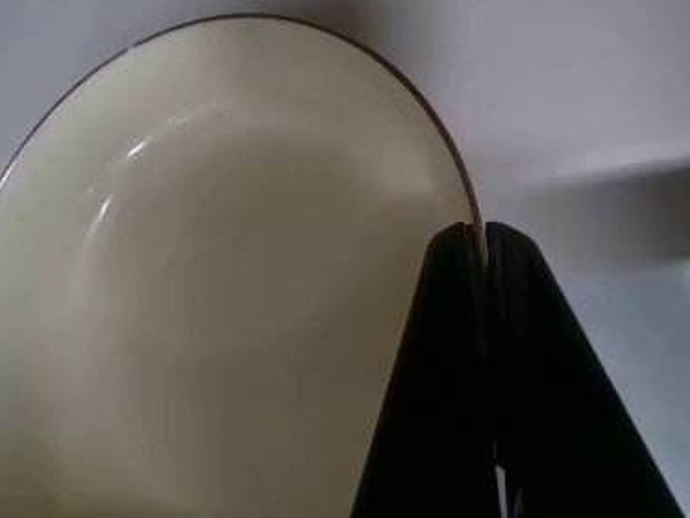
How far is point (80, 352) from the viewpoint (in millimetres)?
184

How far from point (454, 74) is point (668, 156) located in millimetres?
86

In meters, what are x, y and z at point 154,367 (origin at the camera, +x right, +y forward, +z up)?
(-0.052, 0.181, -0.030)

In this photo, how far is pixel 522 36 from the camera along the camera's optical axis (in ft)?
0.74

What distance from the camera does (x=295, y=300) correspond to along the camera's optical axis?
0.17 m

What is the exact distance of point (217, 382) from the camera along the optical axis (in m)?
0.17

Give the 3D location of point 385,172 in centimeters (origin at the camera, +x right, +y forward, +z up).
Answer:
(1.1, 16.3, 2.3)

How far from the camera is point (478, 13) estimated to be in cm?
23.3

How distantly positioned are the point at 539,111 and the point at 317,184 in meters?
0.10

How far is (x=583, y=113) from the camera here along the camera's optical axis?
0.21m

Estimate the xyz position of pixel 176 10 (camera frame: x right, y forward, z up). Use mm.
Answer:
(-73, 281, 110)

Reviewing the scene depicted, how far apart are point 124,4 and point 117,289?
164mm

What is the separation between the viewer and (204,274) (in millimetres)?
180

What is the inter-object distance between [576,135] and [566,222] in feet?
0.92

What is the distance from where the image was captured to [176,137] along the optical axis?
186mm

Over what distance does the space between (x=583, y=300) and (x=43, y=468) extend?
1.721ft

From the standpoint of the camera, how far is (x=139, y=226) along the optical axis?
0.615ft

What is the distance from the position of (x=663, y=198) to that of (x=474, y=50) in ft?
0.96
